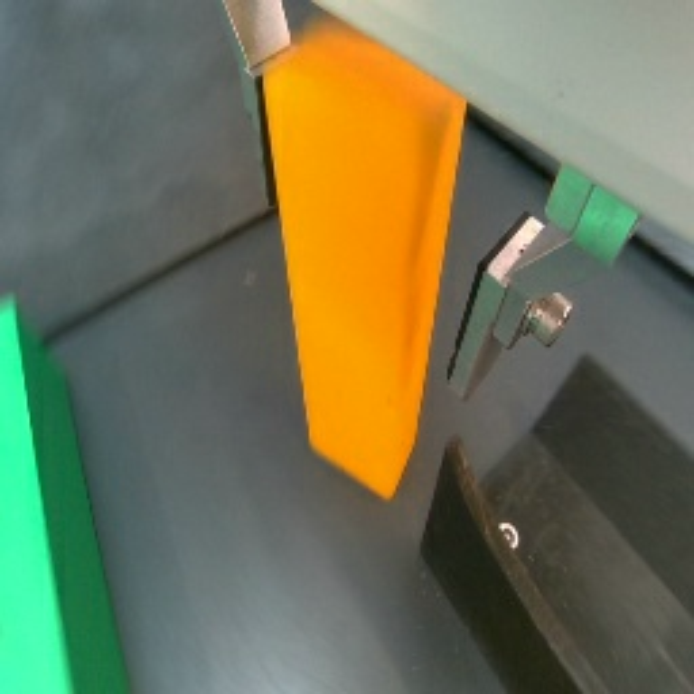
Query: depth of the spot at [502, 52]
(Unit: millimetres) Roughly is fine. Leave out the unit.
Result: 64
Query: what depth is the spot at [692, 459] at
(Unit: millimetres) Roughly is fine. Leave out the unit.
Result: 177
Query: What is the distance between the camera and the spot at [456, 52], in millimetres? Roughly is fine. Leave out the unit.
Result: 69
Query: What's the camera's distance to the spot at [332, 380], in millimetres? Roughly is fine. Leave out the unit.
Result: 182
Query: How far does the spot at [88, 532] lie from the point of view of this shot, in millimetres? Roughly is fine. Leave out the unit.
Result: 197
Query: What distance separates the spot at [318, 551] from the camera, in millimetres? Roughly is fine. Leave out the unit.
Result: 201
